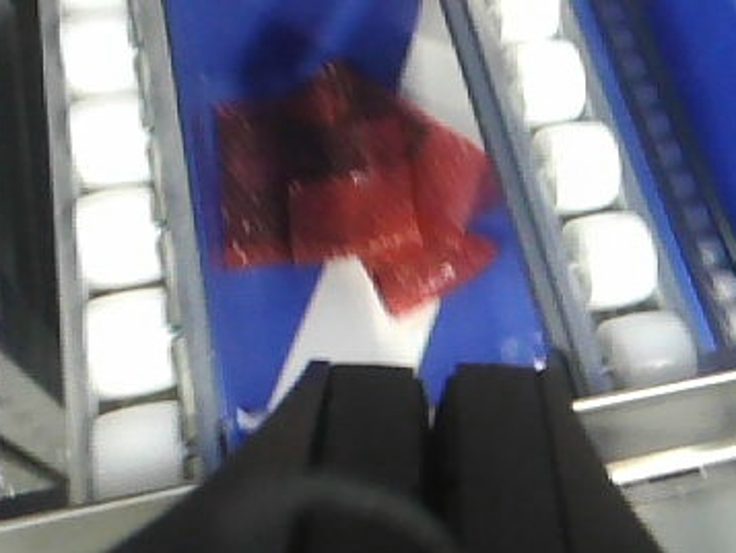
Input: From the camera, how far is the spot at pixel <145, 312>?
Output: 12.3 inches.
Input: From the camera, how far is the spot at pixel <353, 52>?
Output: 38.6 inches.
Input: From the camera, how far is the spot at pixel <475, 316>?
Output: 33.9 inches.
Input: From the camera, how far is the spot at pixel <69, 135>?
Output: 13.6 inches.
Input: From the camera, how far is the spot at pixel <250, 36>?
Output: 37.9 inches.
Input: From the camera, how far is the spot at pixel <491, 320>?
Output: 34.0 inches.
